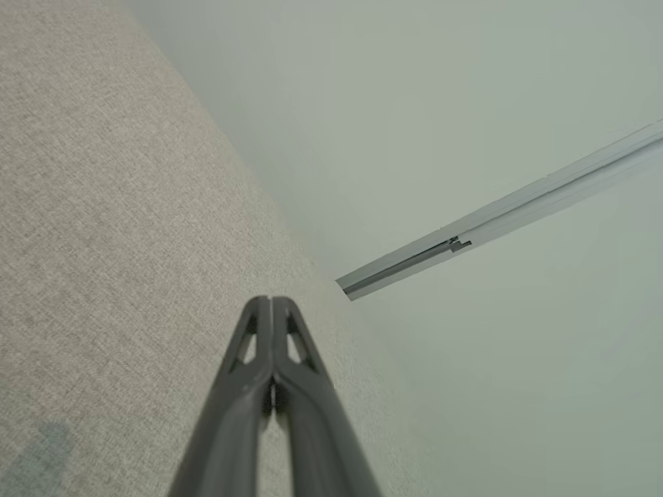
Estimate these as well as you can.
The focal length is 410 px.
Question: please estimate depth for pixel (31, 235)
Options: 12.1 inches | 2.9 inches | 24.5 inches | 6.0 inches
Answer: 6.0 inches

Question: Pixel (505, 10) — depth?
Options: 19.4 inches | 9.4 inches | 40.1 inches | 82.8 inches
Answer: 19.4 inches

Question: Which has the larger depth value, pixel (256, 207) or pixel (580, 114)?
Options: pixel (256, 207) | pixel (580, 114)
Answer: pixel (580, 114)

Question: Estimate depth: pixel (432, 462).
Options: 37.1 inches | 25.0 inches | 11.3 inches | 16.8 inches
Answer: 16.8 inches

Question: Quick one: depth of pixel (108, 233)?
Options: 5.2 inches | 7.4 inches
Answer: 7.4 inches

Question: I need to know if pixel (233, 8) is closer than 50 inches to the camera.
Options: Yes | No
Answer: Yes

